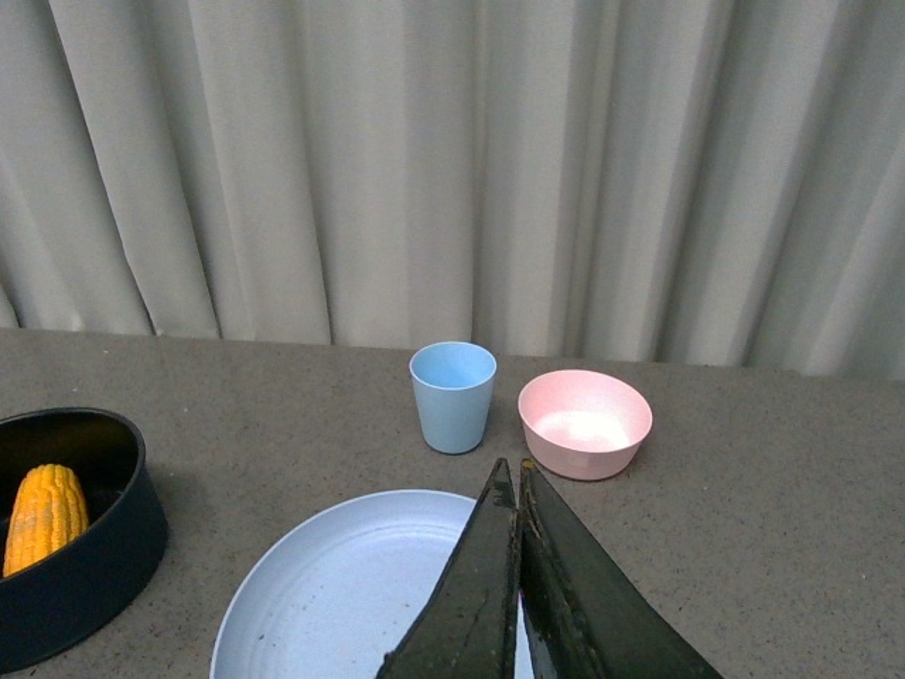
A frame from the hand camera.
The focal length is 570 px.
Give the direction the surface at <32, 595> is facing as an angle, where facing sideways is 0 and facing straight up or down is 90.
7°
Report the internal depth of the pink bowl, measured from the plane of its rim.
44 millimeters
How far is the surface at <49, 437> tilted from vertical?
0°
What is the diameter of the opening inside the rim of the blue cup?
72 millimeters
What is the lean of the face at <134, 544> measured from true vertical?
5°
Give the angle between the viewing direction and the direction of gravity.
60°
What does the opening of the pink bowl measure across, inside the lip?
115 millimeters
